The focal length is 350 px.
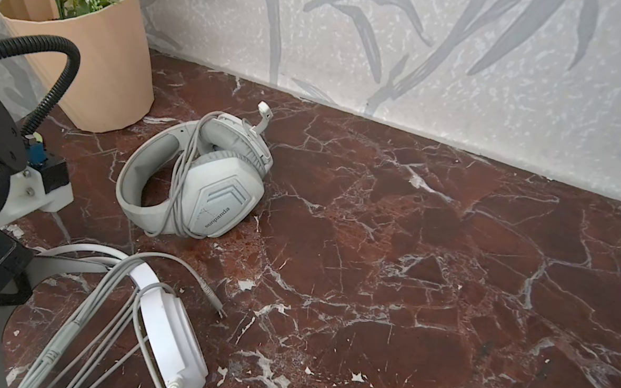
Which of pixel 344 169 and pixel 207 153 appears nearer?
pixel 207 153

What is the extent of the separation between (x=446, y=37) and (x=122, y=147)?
52.5 cm

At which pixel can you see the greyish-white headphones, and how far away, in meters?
[206,188], 0.396 meters

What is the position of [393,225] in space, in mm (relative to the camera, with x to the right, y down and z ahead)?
(107, 43, 495)

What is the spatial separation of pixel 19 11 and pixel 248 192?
1.543 ft

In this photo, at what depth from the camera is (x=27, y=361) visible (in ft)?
1.08

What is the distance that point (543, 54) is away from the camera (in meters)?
0.54

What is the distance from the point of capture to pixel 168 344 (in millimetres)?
257

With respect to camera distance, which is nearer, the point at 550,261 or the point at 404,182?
the point at 550,261

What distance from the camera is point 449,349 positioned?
1.271 ft

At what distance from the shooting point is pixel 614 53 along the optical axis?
19.88 inches

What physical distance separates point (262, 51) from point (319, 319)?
51.9 cm

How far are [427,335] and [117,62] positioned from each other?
0.55 metres

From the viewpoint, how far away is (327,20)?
2.072 feet

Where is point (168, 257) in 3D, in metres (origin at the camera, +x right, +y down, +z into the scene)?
(-0.180, 0.076, 0.425)

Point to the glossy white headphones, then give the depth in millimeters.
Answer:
(151, 330), 261 millimeters

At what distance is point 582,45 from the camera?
514 mm

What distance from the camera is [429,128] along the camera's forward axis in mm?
656

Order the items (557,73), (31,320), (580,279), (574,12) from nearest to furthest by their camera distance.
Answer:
(31,320)
(580,279)
(574,12)
(557,73)
